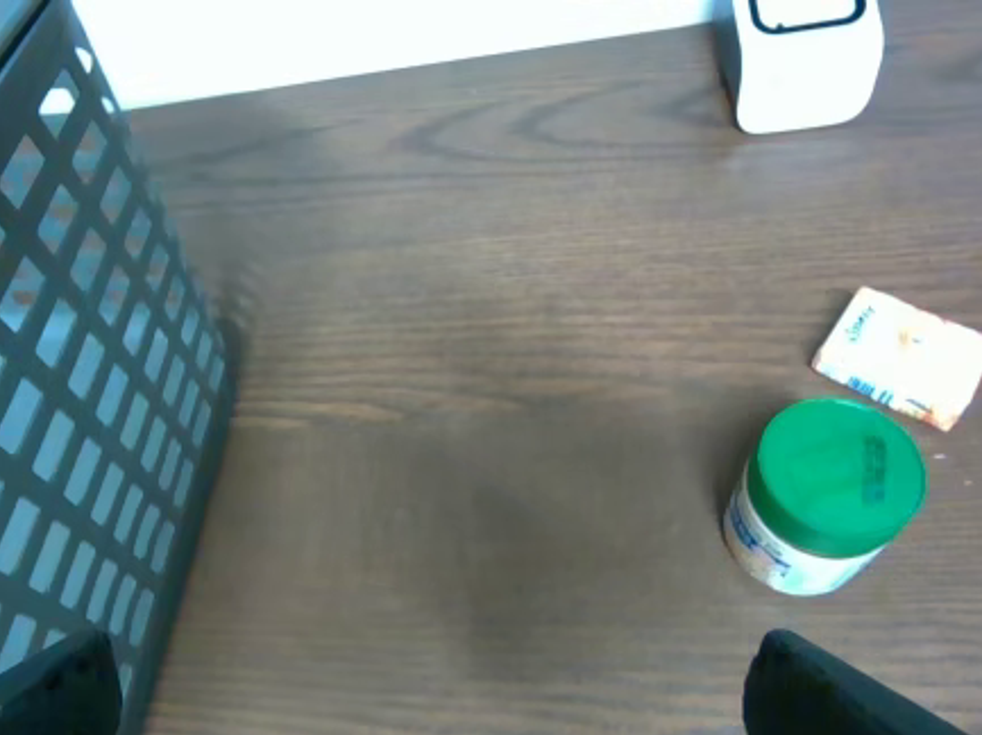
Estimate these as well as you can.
Q1. Does the end effector need a leftward or rightward shift to align with the green-lidded jar?
Options: right | left
A1. right

Q2. how much further does the gripper need to advance to be level with the green-lidded jar
Options: 0.299 m | 0.186 m
A2. 0.186 m

